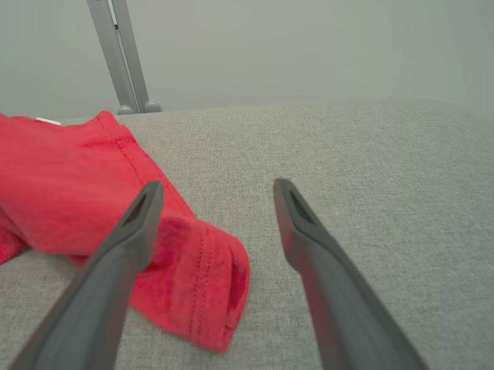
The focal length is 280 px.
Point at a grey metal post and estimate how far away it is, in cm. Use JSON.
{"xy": [118, 54], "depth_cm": 61.5}
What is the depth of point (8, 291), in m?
0.165
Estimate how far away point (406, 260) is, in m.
0.167
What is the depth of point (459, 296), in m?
0.148
